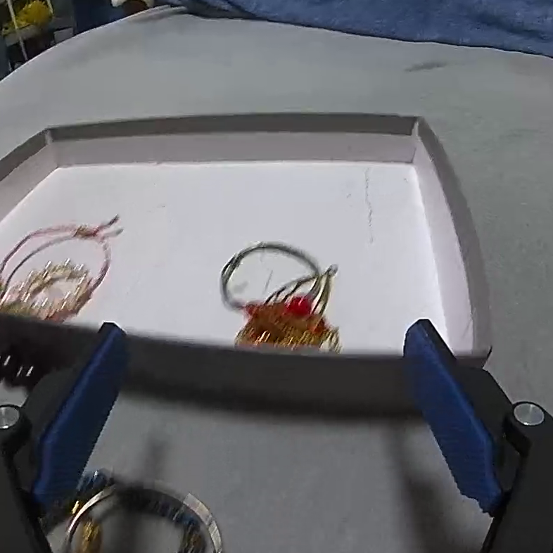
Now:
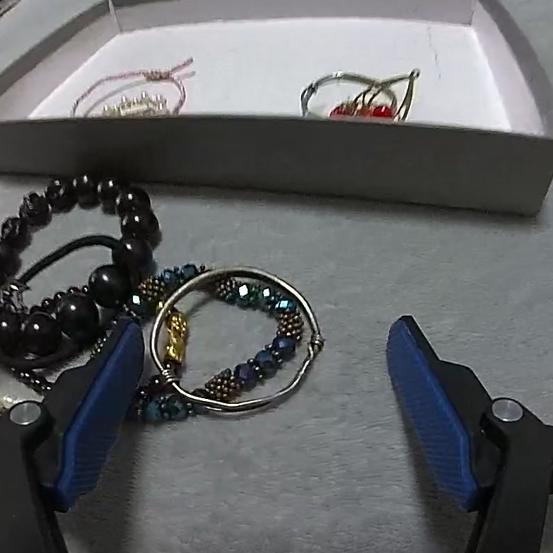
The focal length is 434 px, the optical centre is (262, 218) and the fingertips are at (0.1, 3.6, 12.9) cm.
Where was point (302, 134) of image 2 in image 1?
[210, 358]
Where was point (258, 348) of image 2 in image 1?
out of view
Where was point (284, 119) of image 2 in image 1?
[193, 345]
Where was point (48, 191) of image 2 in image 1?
out of view
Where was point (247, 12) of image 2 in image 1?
[183, 153]
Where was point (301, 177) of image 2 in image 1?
[208, 389]
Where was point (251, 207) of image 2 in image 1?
[164, 408]
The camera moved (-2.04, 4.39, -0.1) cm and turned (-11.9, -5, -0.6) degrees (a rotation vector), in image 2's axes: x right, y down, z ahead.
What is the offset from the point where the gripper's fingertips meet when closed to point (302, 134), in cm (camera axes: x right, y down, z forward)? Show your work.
In image 1: (210, 358)
Lens distortion: small
Without the rotation = (210, 358) rotated by (11.9, 5, 0.6) degrees = (249, 263)
Shift in y = 263 − 134 = 129 px
Pixels from centre = 263 − 218 = 45 px
Depth = (focal length × move down − pixels from centre × move ahead) / shift = (434 × 4.39 − 45 × (-0.1)) / 129 = (1905.26 − (-4.5)) / 129 = 1909.76 / 129 = 14.8 cm
Right of the camera = (x − centre x) × depth / focal length = (302 − 262) × 14.8 / 434 = 1.4 cm
Down from the camera = (y − centre y) × depth / focal length = (134 − 218) × 14.8 / 434 = -2.9 cm
From the fingertips = (right, down, depth) − fingertips = (1.4, -2.9, 14.8) − (0.1, 3.6, 12.9) = (1.3, -6.5, 1.9) cm
Between the fingers? no
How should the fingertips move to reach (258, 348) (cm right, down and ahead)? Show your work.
In image 1: out of view, so can't triangulate
Depth by eye ≈ 12.5 cm
Right of the camera ≈ -0.1 cm
Down from the camera ≈ 3.9 cm
From the fingertips = (right, down, depth) − fingertips = (-0.1, 3.9, 12.5) − (0.1, 3.6, 12.9) = (-0.2, 0.3, -0.4) cm
Between the fingers? yes
